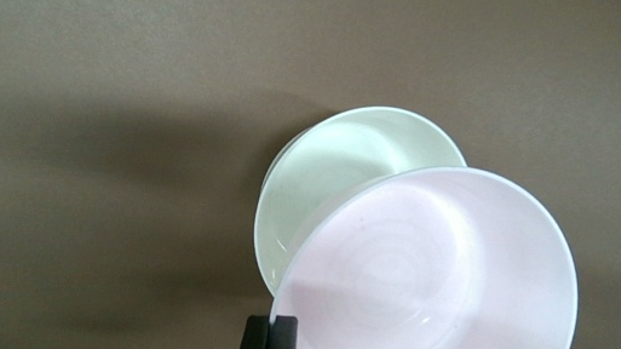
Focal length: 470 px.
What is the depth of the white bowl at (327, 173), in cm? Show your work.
Real size ≈ 11.7 cm
Edge pixels: (254, 237), (427, 120)
Size in the image = √((427 − 254)² + (237 − 120)²) = 209 px
Depth = focal length × real size / size in the image = 470 × 11.7 / 209 = 26.3 cm
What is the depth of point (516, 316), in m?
0.184
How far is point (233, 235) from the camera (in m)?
0.262
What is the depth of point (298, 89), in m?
0.254
